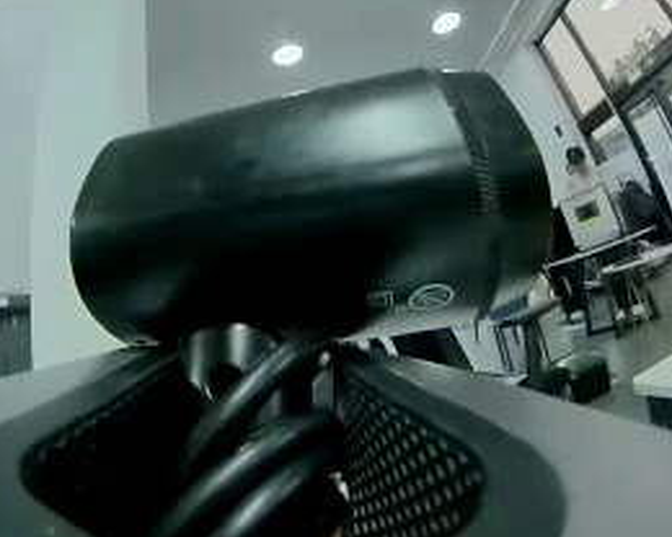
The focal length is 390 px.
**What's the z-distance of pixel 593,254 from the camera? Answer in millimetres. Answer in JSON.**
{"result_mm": 3132}

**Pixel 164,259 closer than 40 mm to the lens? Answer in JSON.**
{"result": false}

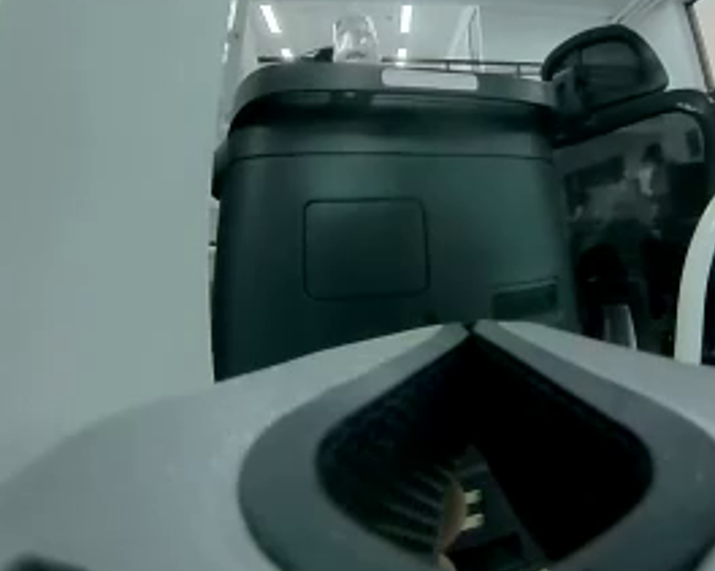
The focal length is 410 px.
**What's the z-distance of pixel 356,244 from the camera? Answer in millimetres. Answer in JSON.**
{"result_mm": 539}

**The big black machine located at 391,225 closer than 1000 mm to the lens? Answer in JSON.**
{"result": true}

